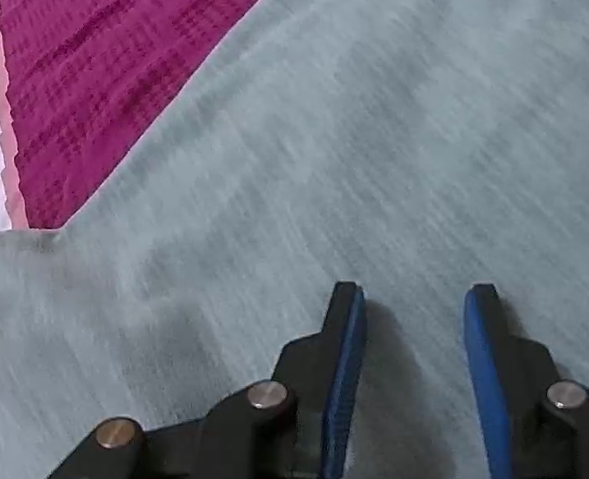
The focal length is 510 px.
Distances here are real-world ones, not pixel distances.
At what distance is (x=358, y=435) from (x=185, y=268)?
0.244 feet

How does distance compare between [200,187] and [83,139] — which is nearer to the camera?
[200,187]

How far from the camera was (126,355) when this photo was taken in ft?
0.45

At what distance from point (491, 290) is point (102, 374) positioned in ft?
0.35

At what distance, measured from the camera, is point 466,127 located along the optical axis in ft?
0.43

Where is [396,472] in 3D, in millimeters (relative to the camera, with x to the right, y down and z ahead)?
(21, 55, 107)

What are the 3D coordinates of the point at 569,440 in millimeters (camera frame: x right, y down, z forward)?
(40, 32, 64)

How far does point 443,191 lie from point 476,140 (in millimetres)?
17

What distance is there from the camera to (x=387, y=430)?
0.11 meters

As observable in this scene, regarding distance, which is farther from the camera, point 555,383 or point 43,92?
point 43,92

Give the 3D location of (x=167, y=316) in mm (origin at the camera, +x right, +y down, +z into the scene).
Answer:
(-39, 23, 147)

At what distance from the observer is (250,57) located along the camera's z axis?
0.620 ft

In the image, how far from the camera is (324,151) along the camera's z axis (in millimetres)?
151

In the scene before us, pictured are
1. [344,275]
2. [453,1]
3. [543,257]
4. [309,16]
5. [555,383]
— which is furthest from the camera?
[309,16]

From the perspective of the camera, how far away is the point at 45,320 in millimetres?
149

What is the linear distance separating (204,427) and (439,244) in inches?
2.99

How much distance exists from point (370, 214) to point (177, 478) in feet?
0.29

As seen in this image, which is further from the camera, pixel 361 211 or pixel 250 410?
pixel 361 211

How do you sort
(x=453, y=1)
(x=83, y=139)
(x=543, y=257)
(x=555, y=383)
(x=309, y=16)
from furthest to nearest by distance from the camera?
1. (x=83, y=139)
2. (x=309, y=16)
3. (x=453, y=1)
4. (x=543, y=257)
5. (x=555, y=383)

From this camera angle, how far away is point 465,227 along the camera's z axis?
12.3 cm

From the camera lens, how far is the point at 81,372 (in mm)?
138

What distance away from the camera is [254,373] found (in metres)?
0.13

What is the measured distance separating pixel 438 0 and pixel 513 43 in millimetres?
38
